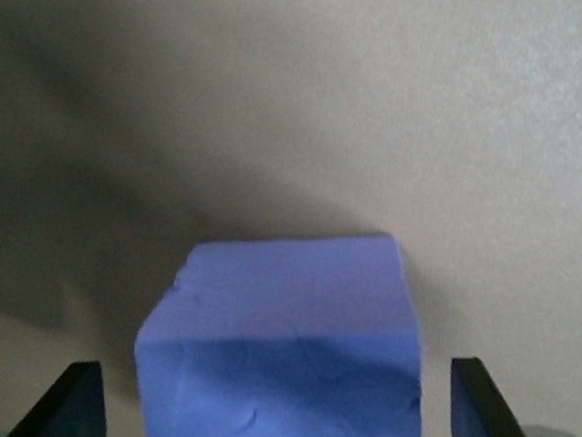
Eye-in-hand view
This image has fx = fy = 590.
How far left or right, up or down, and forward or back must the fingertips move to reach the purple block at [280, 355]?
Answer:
right by 0.3 cm, up by 2.4 cm, back by 4.3 cm
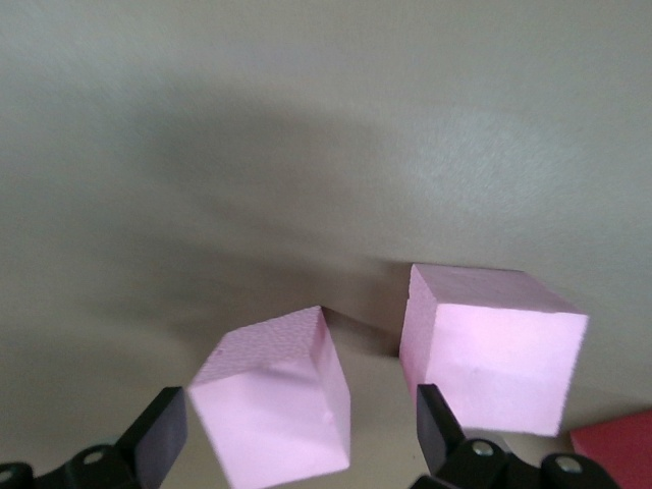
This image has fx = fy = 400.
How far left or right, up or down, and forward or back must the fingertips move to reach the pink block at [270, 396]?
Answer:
left by 1.4 cm, down by 0.5 cm, forward by 0.4 cm
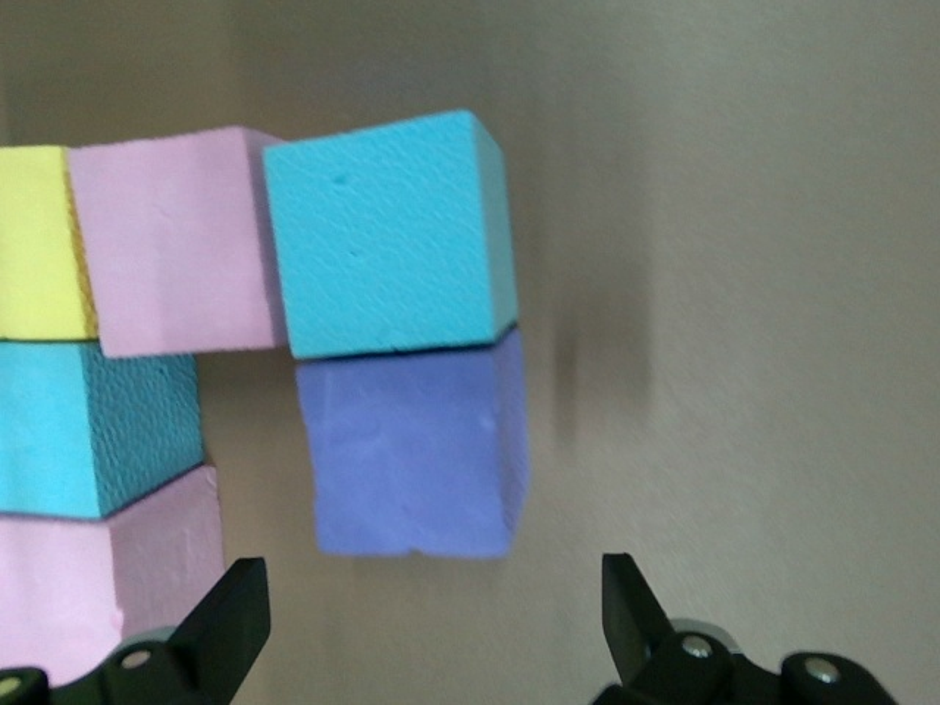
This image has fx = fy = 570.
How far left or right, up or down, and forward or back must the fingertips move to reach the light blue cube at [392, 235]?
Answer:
left by 1.1 cm, up by 9.2 cm, back by 0.3 cm
